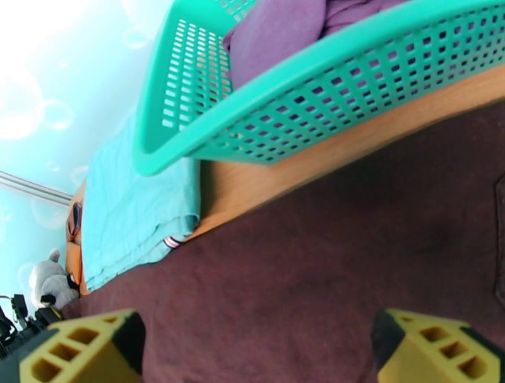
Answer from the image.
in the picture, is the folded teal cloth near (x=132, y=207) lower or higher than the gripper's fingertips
higher

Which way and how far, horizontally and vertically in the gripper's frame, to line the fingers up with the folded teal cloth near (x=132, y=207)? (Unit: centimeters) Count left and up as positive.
(+15.5, -5.9)

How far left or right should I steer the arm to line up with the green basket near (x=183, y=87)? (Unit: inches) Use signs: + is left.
+2.6

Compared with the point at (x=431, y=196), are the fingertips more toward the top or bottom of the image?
bottom

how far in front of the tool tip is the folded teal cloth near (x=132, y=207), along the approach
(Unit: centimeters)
19.8

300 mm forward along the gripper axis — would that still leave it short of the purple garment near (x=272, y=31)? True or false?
false

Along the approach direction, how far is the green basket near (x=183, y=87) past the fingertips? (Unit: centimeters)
16.0

